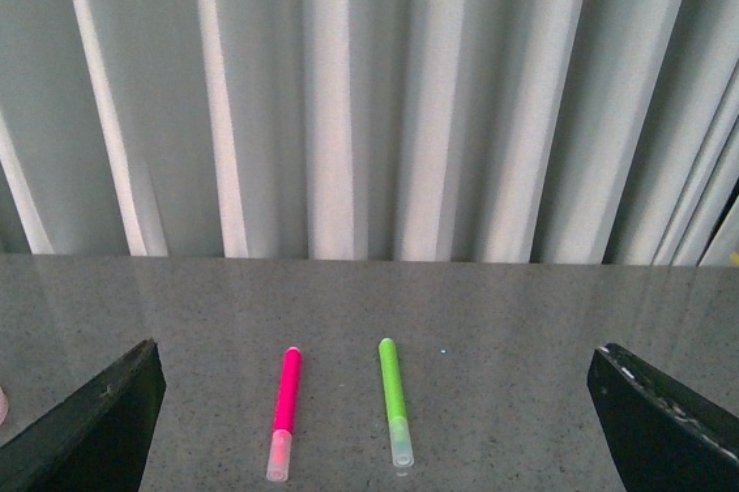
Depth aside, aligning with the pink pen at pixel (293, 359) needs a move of 0.038 metres to the left and 0.263 metres down.
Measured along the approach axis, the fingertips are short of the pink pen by 0.283 metres.
